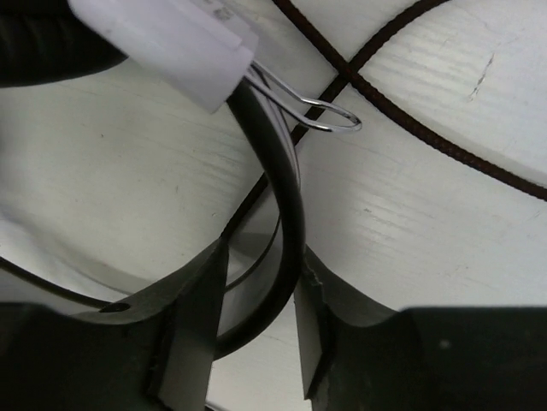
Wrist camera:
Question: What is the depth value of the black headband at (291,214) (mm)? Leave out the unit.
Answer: 109

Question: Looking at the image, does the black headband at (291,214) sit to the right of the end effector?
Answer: Yes.

